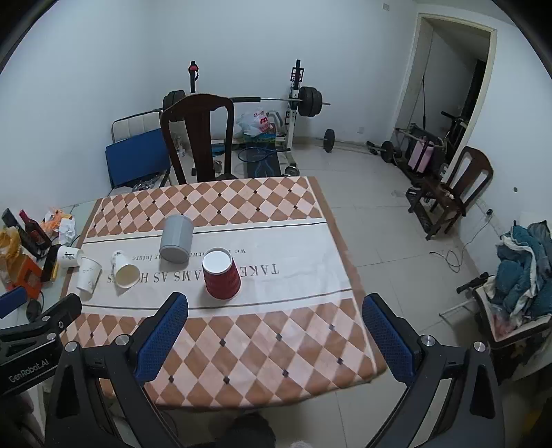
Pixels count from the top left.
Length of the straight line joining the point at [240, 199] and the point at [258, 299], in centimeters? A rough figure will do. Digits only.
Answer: 34
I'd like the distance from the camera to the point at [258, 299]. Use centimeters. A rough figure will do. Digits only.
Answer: 46
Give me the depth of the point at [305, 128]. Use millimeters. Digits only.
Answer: 2361
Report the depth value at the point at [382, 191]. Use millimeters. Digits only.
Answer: 2030
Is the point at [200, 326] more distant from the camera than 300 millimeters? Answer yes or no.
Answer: Yes
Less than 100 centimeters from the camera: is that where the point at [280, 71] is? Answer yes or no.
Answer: No
